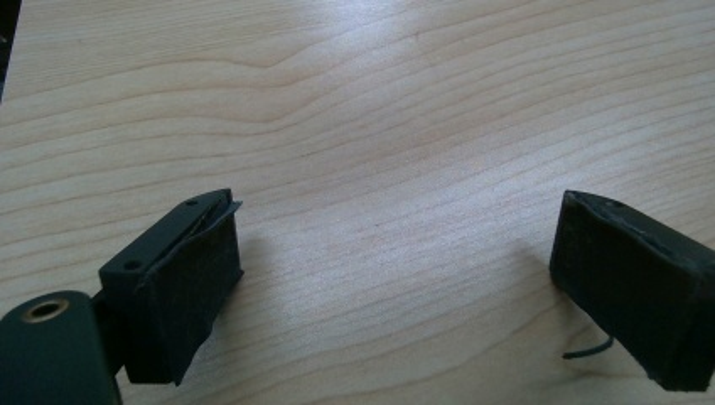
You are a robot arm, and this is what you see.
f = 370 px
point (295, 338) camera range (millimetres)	93
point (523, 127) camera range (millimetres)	120
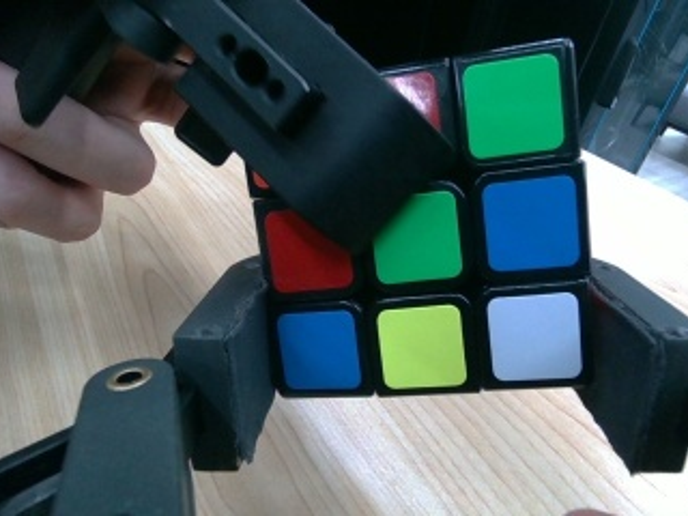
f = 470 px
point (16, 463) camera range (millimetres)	64
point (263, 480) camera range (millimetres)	156
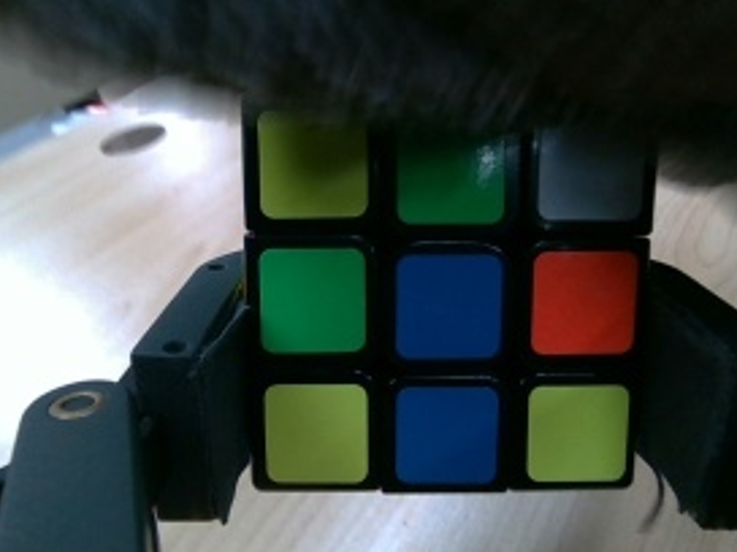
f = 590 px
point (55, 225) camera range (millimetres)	349
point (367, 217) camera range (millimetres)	86
